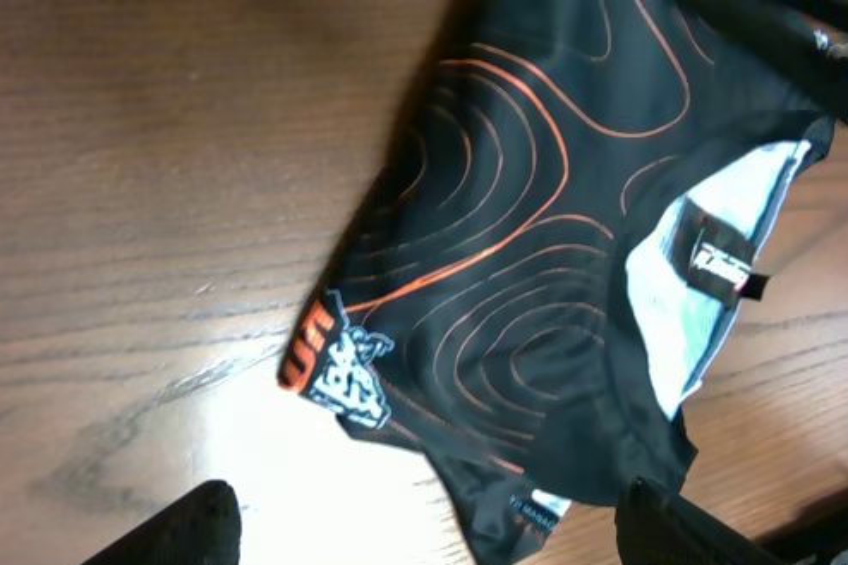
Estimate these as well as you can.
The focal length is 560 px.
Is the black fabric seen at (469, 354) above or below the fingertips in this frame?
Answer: Above.
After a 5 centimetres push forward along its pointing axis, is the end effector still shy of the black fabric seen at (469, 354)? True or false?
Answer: True.
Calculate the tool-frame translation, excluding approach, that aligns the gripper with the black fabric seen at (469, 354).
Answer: Right by 1.6 centimetres; down by 4.0 centimetres.
